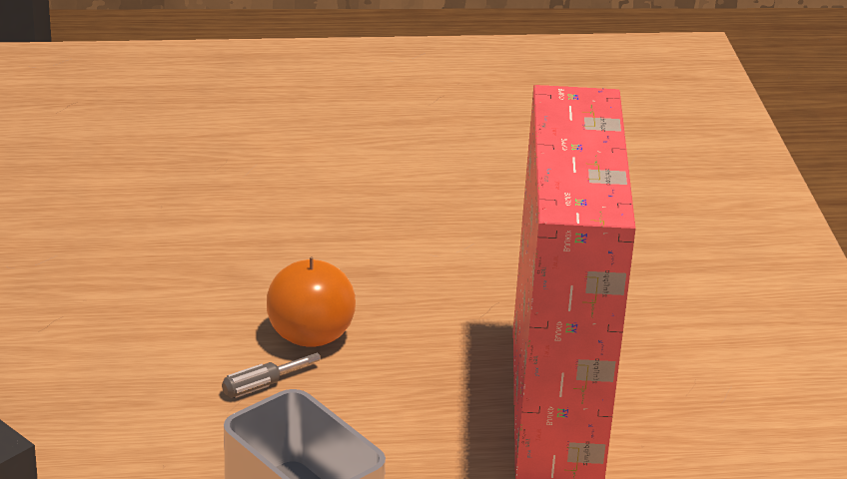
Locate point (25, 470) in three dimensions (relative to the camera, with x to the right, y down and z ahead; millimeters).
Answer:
(-256, 149, 1242)

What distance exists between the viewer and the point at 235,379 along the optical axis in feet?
4.471

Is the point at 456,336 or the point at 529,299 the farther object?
the point at 456,336

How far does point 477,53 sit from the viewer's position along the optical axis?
6.009 ft

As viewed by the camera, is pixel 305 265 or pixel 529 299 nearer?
pixel 529 299

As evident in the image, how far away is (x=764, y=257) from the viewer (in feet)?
5.099

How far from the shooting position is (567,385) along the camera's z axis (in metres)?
1.258

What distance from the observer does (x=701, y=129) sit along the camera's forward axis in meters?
1.727

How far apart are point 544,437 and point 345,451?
13.4cm

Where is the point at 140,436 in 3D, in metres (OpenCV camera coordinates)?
(-0.195, 0.136, 1.331)

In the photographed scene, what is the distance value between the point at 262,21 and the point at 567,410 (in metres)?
2.712

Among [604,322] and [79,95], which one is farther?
[79,95]

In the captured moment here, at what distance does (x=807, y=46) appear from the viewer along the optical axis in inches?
153.62

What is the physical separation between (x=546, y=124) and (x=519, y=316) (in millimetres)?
149

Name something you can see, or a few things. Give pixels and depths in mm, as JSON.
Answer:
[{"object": "box", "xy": [571, 282], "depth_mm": 1214}]

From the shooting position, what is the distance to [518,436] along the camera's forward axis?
1.291 meters

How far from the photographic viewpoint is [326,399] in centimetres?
137.4

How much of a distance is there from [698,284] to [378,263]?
0.253m
